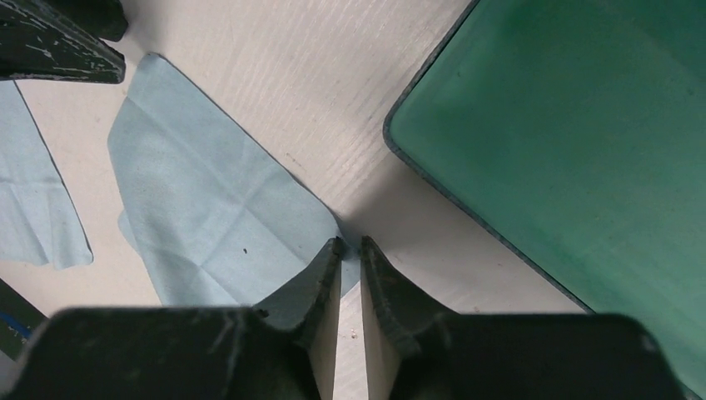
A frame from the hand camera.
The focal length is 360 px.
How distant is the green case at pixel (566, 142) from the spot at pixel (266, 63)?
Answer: 106 millimetres
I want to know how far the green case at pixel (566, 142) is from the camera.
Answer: 110 millimetres
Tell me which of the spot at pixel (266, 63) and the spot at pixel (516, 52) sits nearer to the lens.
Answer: the spot at pixel (516, 52)
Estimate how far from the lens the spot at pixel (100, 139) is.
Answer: 182 millimetres
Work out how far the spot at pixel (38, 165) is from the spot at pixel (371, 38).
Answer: 211 millimetres
